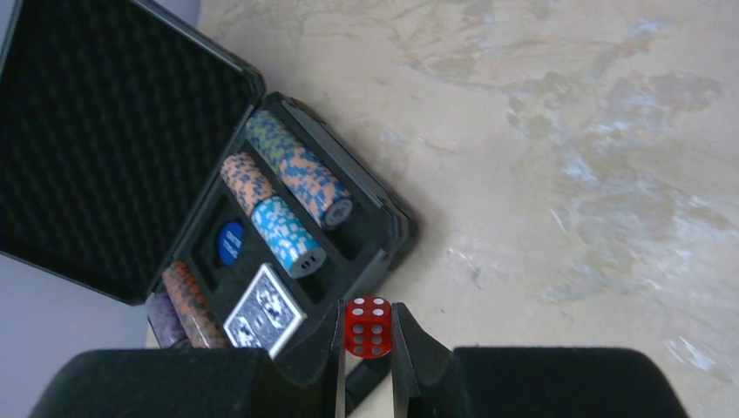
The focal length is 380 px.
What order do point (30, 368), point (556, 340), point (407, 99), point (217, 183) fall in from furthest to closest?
point (30, 368) → point (217, 183) → point (407, 99) → point (556, 340)

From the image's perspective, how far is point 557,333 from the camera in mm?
268

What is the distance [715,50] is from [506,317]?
21.8cm

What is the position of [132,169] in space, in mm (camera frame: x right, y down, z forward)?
(-275, -50, 422)

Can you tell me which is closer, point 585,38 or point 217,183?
point 585,38

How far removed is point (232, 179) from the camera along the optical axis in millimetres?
370

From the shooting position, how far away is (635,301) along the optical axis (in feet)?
0.800

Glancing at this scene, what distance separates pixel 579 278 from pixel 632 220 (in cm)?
5.1

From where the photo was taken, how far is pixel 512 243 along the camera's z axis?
0.289 metres

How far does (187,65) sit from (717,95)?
429mm

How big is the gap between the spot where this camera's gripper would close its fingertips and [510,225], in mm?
181

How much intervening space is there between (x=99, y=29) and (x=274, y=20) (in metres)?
0.185

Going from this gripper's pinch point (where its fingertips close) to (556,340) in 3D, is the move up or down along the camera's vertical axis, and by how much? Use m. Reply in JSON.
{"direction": "down", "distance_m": 0.055}

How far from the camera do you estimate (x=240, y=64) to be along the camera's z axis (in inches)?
14.62

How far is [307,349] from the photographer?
3.53 inches

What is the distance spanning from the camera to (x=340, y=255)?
0.312 m

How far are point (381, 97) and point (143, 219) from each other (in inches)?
12.52

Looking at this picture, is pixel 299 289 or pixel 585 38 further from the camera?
pixel 299 289

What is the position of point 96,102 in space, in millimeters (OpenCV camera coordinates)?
(-287, -114, 383)

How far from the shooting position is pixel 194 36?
357mm

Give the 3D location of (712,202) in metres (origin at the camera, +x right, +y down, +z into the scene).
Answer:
(0.204, -0.007, 0.227)

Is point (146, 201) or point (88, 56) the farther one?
point (146, 201)

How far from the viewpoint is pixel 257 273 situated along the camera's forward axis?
0.354 metres

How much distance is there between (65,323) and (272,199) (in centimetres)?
40.2

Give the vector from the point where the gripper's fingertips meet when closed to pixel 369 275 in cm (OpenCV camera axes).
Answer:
(-0.3, 1.3, 15.4)

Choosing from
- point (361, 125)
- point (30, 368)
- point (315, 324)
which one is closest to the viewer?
point (315, 324)

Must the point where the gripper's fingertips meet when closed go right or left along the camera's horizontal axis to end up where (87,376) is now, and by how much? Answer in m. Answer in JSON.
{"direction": "left", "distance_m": 0.022}
